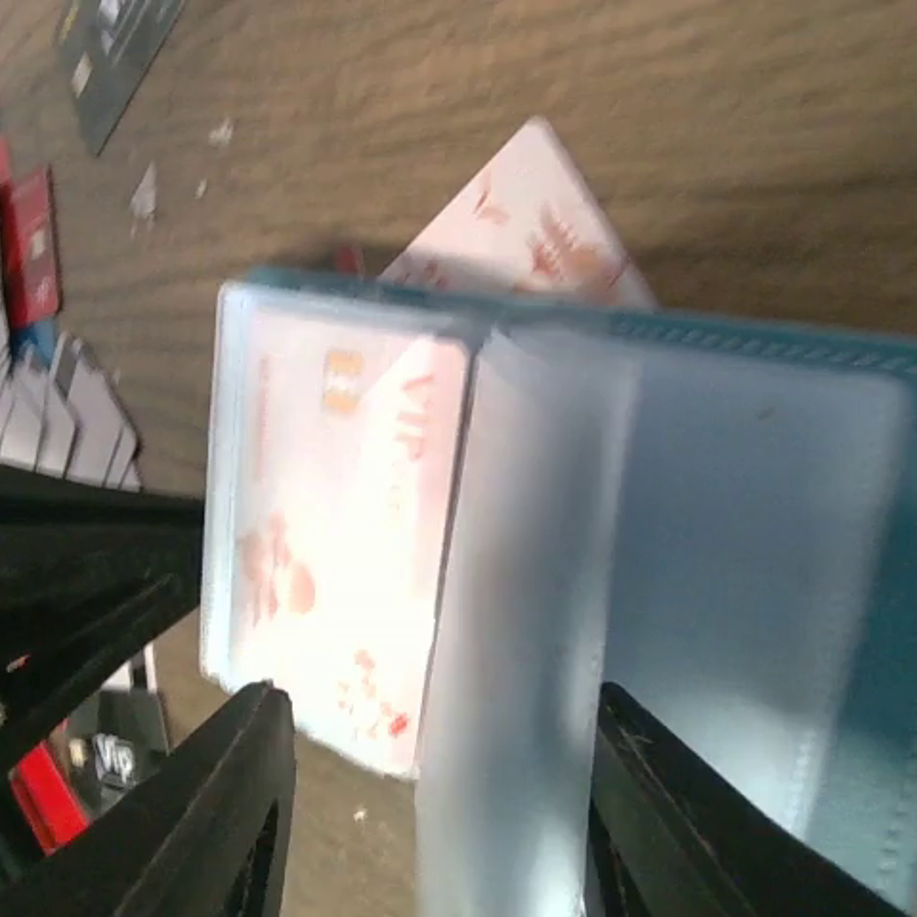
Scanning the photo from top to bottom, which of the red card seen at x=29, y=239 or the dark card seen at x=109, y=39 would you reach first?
the dark card
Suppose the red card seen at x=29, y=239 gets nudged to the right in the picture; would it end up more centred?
yes
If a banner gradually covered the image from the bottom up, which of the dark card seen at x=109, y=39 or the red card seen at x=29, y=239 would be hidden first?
the red card
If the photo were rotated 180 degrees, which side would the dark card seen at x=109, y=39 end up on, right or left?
right
